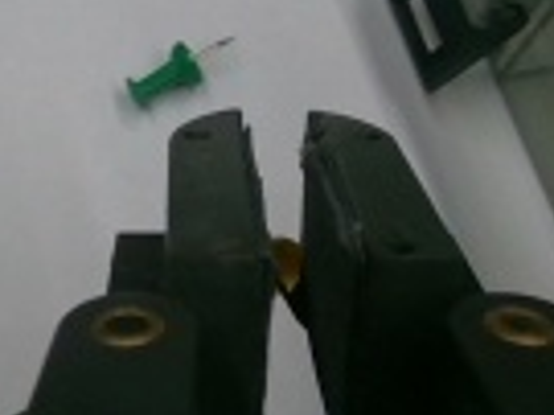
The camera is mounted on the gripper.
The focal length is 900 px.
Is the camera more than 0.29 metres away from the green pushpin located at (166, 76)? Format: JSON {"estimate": false}
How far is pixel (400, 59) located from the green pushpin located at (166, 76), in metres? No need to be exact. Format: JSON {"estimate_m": 0.05}
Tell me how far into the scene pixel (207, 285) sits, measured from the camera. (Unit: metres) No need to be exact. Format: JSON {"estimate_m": 0.08}
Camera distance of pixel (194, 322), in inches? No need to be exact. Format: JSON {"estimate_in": 3}
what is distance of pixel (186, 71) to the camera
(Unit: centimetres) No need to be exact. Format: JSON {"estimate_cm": 16}
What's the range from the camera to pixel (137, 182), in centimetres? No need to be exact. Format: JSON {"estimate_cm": 16}
